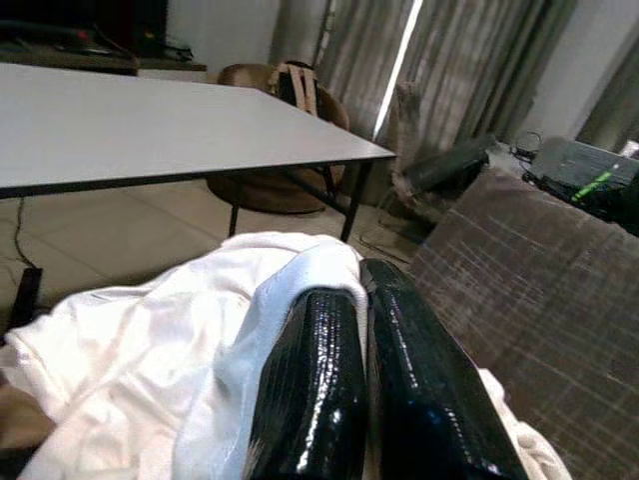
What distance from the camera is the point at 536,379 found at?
482mm

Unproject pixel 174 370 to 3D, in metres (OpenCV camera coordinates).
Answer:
(-0.088, 0.083, 0.249)

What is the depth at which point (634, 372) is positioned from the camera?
415 millimetres

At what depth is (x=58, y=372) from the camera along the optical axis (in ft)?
0.95

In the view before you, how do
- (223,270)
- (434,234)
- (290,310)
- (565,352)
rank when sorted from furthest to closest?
(434,234)
(565,352)
(223,270)
(290,310)

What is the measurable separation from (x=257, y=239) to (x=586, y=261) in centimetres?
38.6

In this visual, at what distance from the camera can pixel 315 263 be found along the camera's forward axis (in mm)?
88

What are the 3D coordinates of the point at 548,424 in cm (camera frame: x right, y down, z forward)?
(26.5, 21.6, 46.3)

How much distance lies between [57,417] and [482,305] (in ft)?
1.59

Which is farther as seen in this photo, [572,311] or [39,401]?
[572,311]

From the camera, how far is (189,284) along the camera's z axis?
370 mm

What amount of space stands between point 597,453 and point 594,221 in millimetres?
259

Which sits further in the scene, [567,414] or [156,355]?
[567,414]

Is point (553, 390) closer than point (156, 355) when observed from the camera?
No

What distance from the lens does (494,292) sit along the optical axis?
1.768 ft

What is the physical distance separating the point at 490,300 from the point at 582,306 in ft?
0.35

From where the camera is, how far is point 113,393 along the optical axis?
0.24m

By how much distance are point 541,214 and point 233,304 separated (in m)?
0.42

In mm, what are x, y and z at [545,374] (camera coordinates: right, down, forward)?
(269, 163, 476)

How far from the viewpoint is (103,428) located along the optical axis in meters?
0.23

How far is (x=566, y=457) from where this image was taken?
17.53 inches

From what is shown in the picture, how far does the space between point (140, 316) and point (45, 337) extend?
68 millimetres

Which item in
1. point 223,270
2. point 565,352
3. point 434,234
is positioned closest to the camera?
point 223,270
